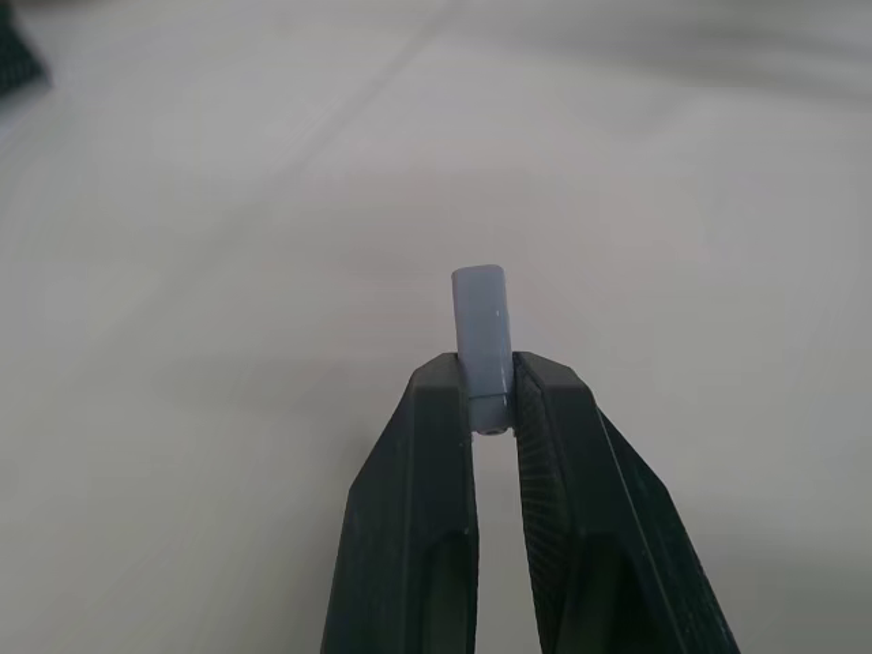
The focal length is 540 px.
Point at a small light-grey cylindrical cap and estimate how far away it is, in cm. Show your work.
Position in the image: (480, 327)
Endpoints: (476, 266), (492, 434)
Apparent size = sqrt((492 - 476)^2 + (434 - 266)^2) = 169 px
True size: about 3.0 cm
Distance = focal length * true size / apparent size = 540 * 3.0 / 169 = 9.6 cm
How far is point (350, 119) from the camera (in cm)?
25.8
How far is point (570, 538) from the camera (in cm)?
6.1
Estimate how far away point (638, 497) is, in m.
0.064
